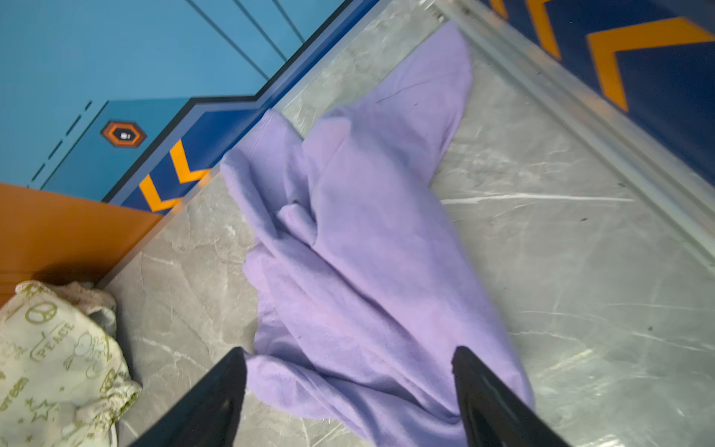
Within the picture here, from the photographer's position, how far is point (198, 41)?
0.995 ft

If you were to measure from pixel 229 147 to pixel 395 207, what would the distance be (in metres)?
0.36

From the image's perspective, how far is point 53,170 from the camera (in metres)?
0.34

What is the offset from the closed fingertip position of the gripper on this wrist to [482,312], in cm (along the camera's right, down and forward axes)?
(9.9, 1.6, 9.0)

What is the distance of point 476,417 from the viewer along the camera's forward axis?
0.262 ft

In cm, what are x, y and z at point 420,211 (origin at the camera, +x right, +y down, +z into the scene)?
(5.8, -0.4, 20.3)

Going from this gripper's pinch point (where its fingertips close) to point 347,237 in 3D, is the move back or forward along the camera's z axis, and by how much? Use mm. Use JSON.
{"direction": "forward", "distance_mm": 120}

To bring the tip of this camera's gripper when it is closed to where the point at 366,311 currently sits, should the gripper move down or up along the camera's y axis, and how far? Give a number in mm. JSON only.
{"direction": "down", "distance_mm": 30}

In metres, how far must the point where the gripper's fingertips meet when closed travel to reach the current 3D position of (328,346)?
0.18

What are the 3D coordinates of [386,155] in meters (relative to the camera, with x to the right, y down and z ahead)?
(0.032, -0.049, 0.216)

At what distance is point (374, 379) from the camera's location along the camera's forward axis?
25.1 centimetres

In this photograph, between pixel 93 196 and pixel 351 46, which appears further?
pixel 93 196

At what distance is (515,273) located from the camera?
8.74 inches

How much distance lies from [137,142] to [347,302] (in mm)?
370

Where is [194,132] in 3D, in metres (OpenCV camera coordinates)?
(-0.240, -0.122, 0.389)

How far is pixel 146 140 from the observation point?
0.36m

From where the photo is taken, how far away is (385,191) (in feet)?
0.69

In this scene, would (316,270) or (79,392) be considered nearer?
(316,270)

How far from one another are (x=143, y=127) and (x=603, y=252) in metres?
0.53

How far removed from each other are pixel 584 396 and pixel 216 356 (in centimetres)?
39.8

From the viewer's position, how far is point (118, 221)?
44.9cm

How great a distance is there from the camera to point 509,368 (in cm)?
17.5

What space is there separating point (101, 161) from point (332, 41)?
0.37m

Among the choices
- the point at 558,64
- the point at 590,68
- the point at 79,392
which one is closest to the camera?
the point at 590,68

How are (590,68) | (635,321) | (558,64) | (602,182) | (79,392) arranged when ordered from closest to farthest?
(635,321) < (602,182) < (590,68) < (558,64) < (79,392)

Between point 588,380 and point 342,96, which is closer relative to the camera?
point 588,380

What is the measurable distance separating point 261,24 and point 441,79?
9.33 inches
